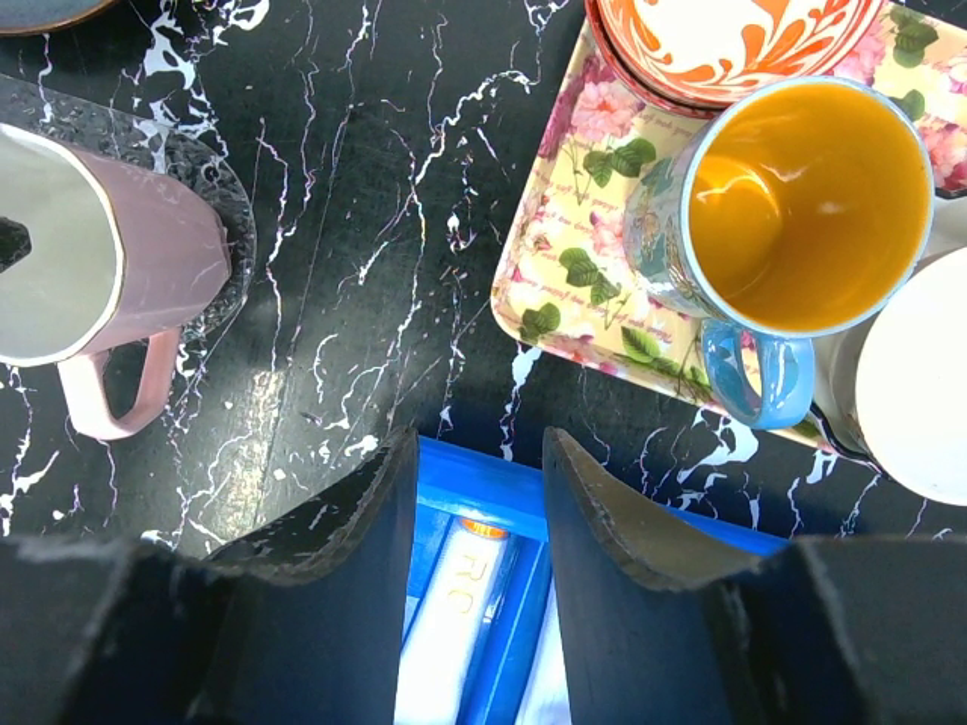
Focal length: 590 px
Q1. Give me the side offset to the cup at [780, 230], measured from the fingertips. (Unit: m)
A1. 0.148 metres right

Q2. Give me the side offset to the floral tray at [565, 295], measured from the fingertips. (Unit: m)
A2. 0.043 metres right

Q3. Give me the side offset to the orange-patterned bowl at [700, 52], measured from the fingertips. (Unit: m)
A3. 0.100 metres right

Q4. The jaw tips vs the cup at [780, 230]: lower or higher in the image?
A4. lower

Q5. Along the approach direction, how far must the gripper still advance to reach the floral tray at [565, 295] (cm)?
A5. 15.4 centimetres

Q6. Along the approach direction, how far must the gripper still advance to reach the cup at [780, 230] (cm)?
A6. 16.1 centimetres

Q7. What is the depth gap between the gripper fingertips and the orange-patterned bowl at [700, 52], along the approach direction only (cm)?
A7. 20.5 centimetres

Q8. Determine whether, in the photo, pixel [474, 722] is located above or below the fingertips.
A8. below

